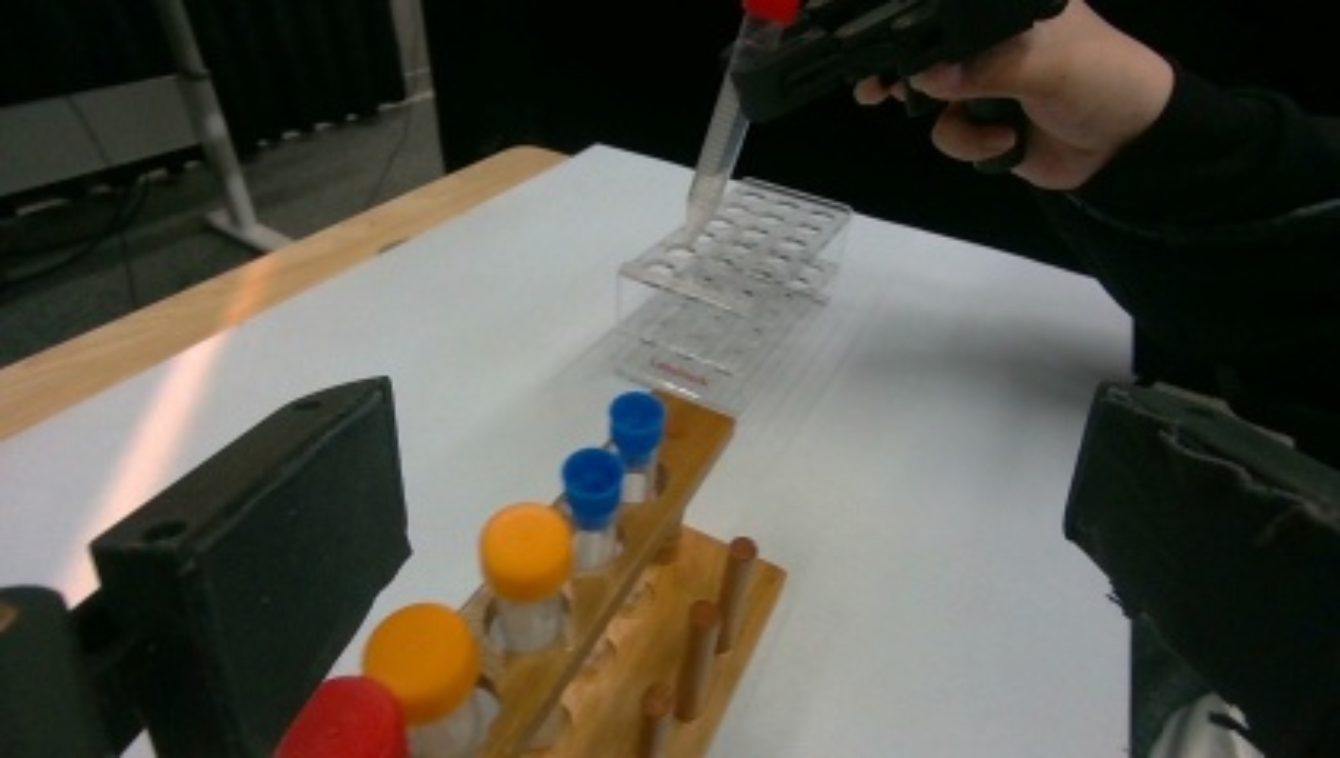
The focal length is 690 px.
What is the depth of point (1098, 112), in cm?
29.1
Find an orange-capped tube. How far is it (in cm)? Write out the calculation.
Location: (529, 532)
Endpoints: (485, 577), (570, 577)
Size in the image = 570 - 485 = 85 px
True size ≈ 1.9 cm
Distance from the camera = focal length * true size / size in the image = 690 * 1.9 / 85 = 15.4 cm
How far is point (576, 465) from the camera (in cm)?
18.1
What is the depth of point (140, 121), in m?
1.470
